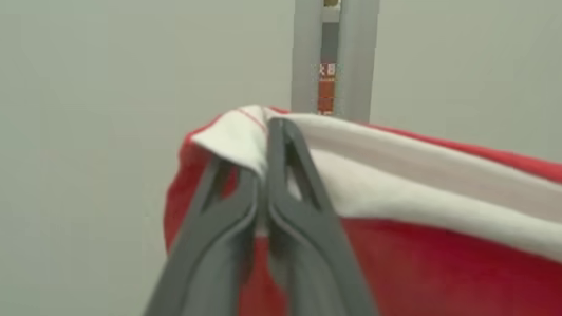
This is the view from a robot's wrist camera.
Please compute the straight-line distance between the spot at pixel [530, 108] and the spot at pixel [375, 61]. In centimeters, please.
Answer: 19.3 centimeters
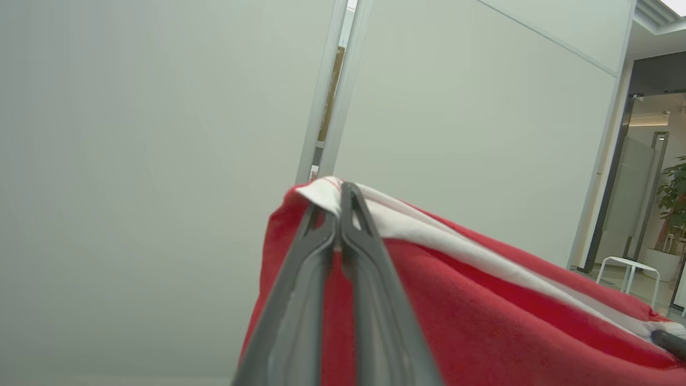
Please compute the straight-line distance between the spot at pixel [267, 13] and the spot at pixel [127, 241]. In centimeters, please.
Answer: 58.8 centimeters
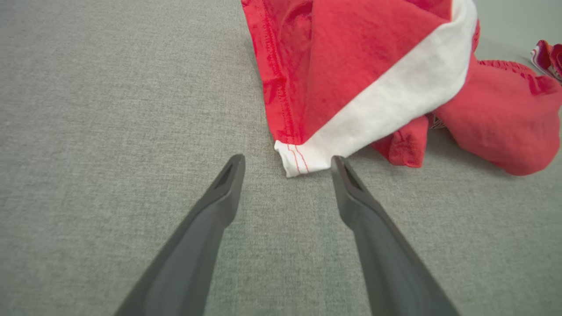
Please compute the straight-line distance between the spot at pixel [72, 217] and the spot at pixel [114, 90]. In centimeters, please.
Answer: 8.8 centimeters
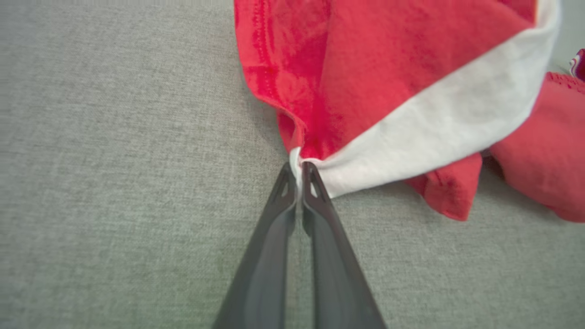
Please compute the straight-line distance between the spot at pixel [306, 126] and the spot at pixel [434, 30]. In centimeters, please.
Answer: 5.9 centimeters
